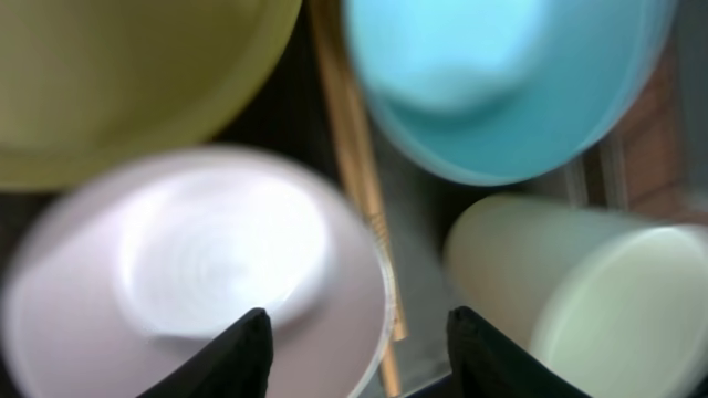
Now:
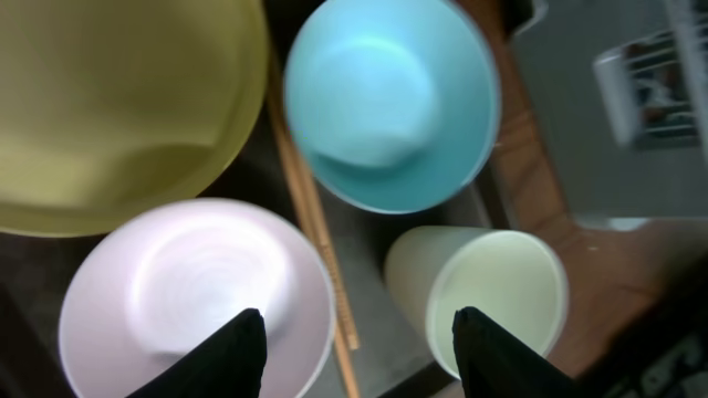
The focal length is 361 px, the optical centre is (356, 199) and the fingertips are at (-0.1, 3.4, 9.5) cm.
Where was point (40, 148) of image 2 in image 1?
out of view
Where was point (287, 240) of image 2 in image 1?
[326, 209]
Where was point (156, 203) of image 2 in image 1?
[148, 151]
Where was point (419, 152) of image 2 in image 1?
[510, 93]
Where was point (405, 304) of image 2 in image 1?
[473, 296]
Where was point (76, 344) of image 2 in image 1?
[38, 330]
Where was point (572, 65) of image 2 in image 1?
out of view
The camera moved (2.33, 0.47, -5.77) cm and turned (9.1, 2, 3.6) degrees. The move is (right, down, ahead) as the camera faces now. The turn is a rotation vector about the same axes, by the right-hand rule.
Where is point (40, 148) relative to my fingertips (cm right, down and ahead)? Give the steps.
Same point in image 1: out of view, so can't triangulate
Depth by eye ~ 18.0 cm
Right of the camera ~ -16.0 cm
Down from the camera ~ -2.6 cm
Offset = (right, down, depth) - fingertips = (-16.0, -2.6, 18.0) - (-0.1, 3.4, 9.5) = (-15.9, -6.0, 8.5) cm
Would the fingertips close on that exact spot? no
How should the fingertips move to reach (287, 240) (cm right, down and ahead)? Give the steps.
Same point in image 1: (326, 209)
Lens distortion: small
Corrected for the turn = (326, 209) rotated by (-9.1, -2, -3.6) degrees = (315, 270)
Shift in y = 270 - 240 = 30 px
Pixels from centre = 270 - 199 = 71 px
Depth = (focal length * move down - pixels from centre * move ahead) / shift = (361 * 0.47 - 71 * (-5.77)) / 30 = (169.67 - (-409.67)) / 30 = 579.34 / 30 = 19.3 cm
Right of the camera = (x - centre x) * depth / focal length = (287 - 356) * 19.3 / 361 = -3.7 cm
Down from the camera = (y - centre y) * depth / focal length = (240 - 199) * 19.3 / 361 = 2.2 cm
Offset = (right, down, depth) - fingertips = (-3.7, 2.2, 19.3) - (-0.1, 3.4, 9.5) = (-3.6, -1.2, 9.8) cm
Would the fingertips close on that exact spot? no
